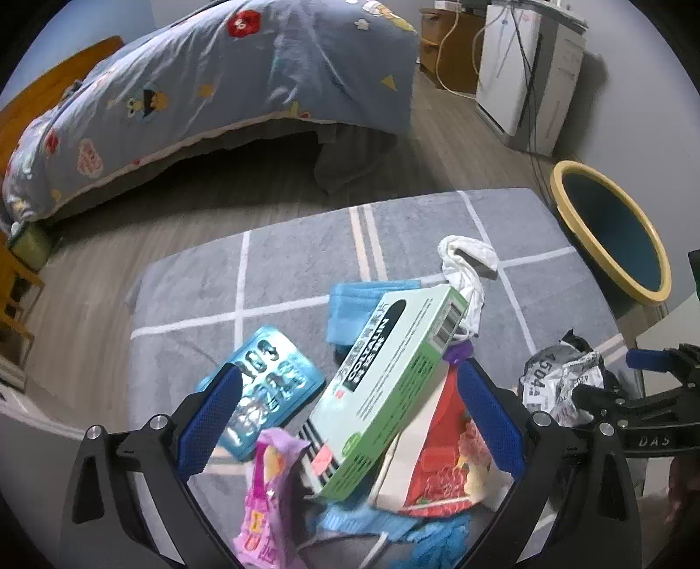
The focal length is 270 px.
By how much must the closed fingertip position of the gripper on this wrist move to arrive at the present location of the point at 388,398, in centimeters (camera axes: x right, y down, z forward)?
(1.8, 1.6, -1.4)

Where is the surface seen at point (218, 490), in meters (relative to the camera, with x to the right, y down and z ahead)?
(-0.103, 0.157, 0.146)

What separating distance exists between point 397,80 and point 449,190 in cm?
32.1

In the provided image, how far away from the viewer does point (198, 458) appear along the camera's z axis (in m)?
0.062

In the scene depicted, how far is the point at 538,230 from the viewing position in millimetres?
253

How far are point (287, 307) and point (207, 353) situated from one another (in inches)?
3.33

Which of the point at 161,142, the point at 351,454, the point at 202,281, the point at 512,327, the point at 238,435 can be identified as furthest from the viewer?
the point at 161,142

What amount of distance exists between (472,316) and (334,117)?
0.467 metres

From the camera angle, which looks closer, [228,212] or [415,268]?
[415,268]

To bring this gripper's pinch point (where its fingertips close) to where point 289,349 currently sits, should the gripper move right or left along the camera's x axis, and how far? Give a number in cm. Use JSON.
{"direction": "left", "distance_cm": 4.6}

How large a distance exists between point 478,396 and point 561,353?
0.139 m

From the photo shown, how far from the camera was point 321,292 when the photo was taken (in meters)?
0.233

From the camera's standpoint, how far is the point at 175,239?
23.75 inches

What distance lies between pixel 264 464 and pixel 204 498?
74 mm

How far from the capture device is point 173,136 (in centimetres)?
49.0

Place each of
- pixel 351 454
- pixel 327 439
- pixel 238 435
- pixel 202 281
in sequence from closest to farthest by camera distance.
1. pixel 351 454
2. pixel 327 439
3. pixel 238 435
4. pixel 202 281

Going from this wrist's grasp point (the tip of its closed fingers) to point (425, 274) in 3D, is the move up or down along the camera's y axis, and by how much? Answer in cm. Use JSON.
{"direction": "up", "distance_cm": 4.8}

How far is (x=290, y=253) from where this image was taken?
255 mm

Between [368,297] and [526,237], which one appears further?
[526,237]

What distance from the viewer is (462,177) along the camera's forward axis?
664 millimetres

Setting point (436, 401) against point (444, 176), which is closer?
point (436, 401)

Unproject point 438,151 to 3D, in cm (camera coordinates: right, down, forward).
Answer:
(27.8, -43.1, 73.6)

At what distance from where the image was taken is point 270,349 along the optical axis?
0.659ft

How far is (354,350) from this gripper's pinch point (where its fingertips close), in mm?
47

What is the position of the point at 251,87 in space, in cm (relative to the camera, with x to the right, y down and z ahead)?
(-20.7, -42.3, 42.2)

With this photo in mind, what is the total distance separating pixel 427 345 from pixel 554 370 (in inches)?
5.55

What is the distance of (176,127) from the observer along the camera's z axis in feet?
1.548
